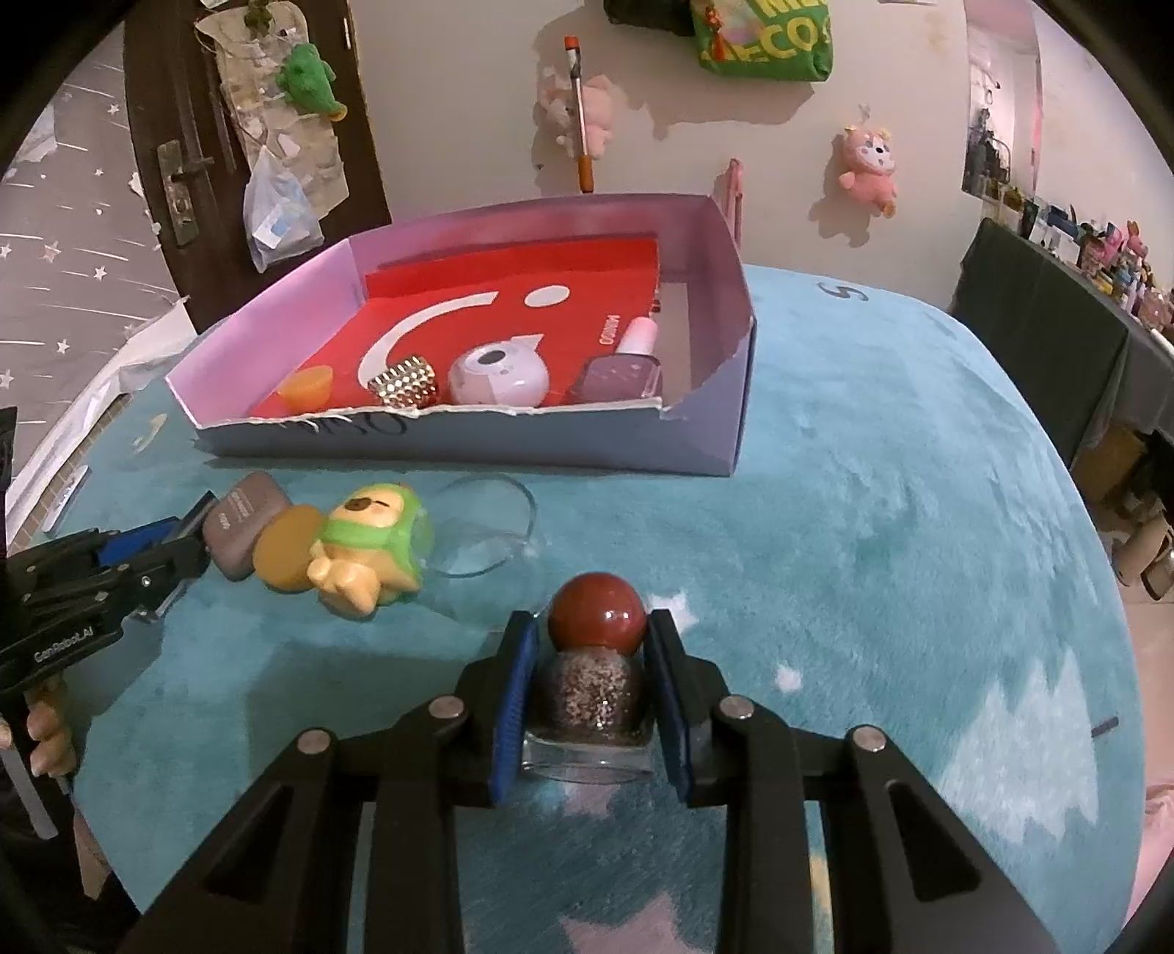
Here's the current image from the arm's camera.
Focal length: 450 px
Question: Can you tell whether the red ball stopper is broader than 5 centimeters?
[a] No
[b] Yes
Answer: a

